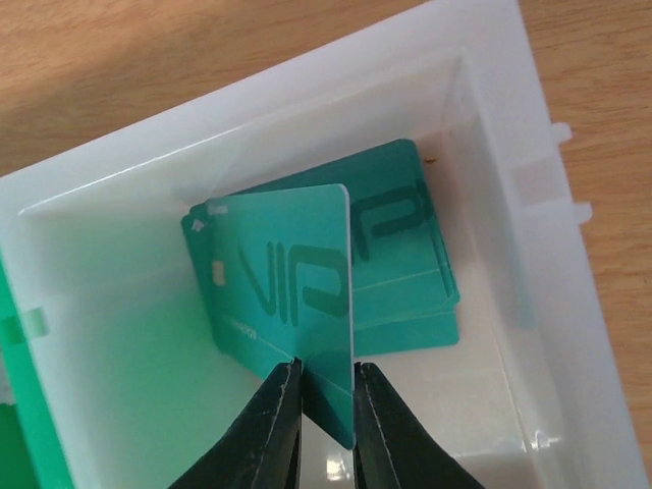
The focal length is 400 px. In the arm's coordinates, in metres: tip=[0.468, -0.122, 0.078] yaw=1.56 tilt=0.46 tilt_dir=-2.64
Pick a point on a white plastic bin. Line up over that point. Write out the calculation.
White plastic bin: at (112, 357)
Going straight down, the gripper lands at: (325, 383)
Error right in the image ~ -0.058 m
Error up in the image ~ 0.002 m
Image right, in the arm's axes = (cos(yaw), sin(yaw)) = (cos(1.56), sin(1.56)) = (0.011, 1.000)
Image up, in the arm's axes = (-sin(yaw), cos(yaw)) = (-1.000, 0.011)
Move = error right * image right + error up * image up = -0.058 * (0.011, 1.000) + 0.002 * (-1.000, 0.011) = (-0.003, -0.058) m
New position = tip + move = (0.468, -0.122) + (-0.003, -0.058) = (0.465, -0.180) m
Distance to move = sqrt((-0.003)**2 + (-0.058)**2) = 0.058 m
Lined up before moving (within 0.02 m)? 0.058 >= 0.02, so no
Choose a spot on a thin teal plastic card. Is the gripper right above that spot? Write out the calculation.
Thin teal plastic card: at (295, 296)
Going straight down, the gripper lands at: (325, 383)
Error right in the image ~ -0.009 m
Error up in the image ~ 0.020 m
Image right, in the arm's axes = (cos(yaw), sin(yaw)) = (cos(1.56), sin(1.56)) = (0.011, 1.000)
Image up, in the arm's axes = (-sin(yaw), cos(yaw)) = (-1.000, 0.011)
Move = error right * image right + error up * image up = -0.009 * (0.011, 1.000) + 0.020 * (-1.000, 0.011) = (-0.020, -0.009) m
New position = tip + move = (0.468, -0.122) + (-0.020, -0.009) = (0.448, -0.131) m
Distance to move = sqrt((-0.020)**2 + (-0.009)**2) = 0.022 m
Lined up (within 0.02 m)? 0.022 >= 0.02, so no
